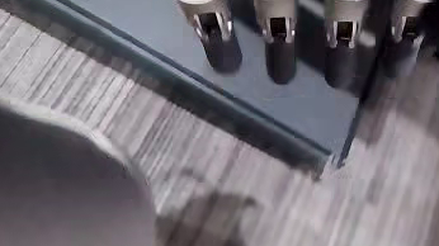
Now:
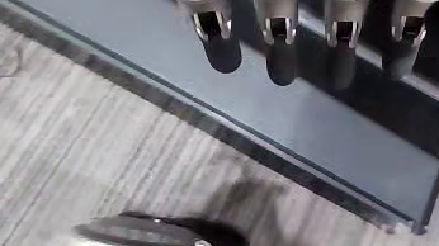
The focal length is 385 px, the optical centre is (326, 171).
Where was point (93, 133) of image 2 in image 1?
out of view
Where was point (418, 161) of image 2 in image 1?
[337, 99]
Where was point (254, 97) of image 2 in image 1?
[164, 20]
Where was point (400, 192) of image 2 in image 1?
[319, 124]
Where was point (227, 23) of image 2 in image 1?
on the gripper
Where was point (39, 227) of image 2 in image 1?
out of view
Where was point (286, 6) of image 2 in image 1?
on the gripper
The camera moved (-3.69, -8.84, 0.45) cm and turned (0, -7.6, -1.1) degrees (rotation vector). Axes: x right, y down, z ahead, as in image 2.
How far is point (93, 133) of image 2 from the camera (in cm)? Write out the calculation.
In image 1: out of view, so can't triangulate
Estimated depth ~ 53.8 cm
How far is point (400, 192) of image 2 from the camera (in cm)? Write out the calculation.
In image 1: (319, 124)
Lens distortion: small
With the camera's turn undone = (319, 124) rotated by (0, 7.6, 1.1) degrees = (371, 124)
Disparity in y = 124 - 192 = -68 px
Pixels from centre = 124 - 171 = -47 px
Depth = (focal length * move down - pixels from centre * move ahead) / disparity = (385 * (-8.84) - (-47) * 0.45) / (-68) = (-3403.4 - (-21.15)) / (-68) = -3382.25 / (-68) = 49.7 cm
